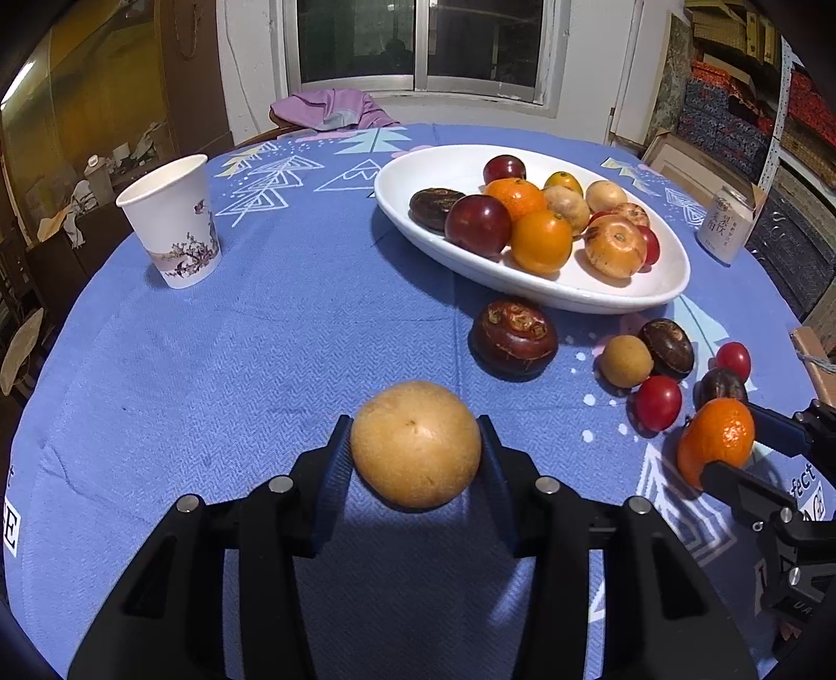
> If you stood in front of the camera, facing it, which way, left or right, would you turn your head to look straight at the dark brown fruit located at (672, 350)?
Left.
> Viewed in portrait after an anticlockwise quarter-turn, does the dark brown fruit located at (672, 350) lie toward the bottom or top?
Top.
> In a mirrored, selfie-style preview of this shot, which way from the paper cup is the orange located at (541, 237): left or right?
Left.
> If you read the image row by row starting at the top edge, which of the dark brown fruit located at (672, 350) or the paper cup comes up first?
The paper cup.
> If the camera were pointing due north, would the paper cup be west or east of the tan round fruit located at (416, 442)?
West.
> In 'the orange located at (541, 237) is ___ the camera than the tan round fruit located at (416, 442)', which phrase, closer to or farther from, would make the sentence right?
Farther from.
